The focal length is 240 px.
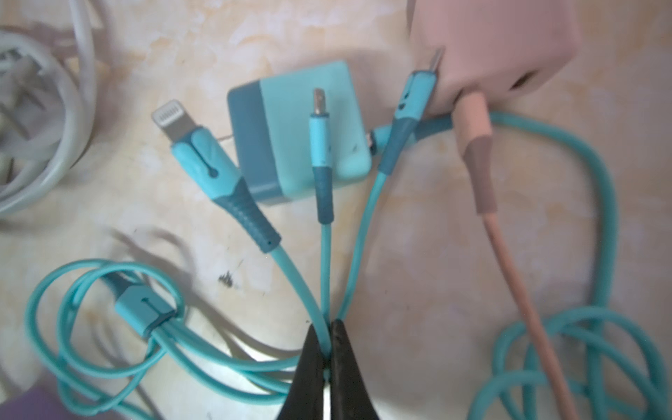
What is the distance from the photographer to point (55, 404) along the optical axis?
0.13 meters

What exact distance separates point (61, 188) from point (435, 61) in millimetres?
204

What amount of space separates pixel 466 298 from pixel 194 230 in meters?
0.12

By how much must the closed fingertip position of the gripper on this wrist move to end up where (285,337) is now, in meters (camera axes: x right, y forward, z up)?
(-0.017, 0.010, -0.007)

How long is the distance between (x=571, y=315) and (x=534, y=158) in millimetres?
53

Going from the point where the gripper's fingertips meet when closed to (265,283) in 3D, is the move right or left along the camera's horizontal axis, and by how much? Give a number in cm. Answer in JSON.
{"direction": "left", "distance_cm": 2.7}

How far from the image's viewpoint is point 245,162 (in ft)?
0.28

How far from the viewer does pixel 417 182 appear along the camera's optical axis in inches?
3.82

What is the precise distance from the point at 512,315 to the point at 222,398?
0.419ft

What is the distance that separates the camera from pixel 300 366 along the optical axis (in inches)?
2.76

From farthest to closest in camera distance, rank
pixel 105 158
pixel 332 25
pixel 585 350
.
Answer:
pixel 105 158, pixel 332 25, pixel 585 350

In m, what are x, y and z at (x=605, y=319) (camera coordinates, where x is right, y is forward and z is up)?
(0.093, 0.079, -0.038)

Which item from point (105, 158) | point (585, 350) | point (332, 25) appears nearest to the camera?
point (585, 350)

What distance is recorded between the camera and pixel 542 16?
0.07 metres

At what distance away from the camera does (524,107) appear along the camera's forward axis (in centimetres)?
9.1

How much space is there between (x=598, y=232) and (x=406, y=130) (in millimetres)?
77

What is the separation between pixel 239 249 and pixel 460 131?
0.333ft

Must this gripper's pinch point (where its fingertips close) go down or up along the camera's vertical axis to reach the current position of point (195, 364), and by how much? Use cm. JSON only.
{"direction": "down", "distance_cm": 1.8}

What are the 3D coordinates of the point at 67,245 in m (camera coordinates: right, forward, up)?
(-0.148, 0.135, -0.025)

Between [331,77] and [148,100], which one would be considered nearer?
[331,77]

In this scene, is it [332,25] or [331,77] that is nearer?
[331,77]

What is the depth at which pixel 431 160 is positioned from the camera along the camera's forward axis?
0.10 metres

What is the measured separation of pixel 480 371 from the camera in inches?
3.46

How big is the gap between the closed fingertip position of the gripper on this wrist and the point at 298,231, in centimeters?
4.0

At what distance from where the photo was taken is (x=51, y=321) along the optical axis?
13.3 cm

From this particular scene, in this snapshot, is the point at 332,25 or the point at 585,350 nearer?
the point at 585,350

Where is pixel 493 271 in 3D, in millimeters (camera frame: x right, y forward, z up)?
(63, 89, -26)
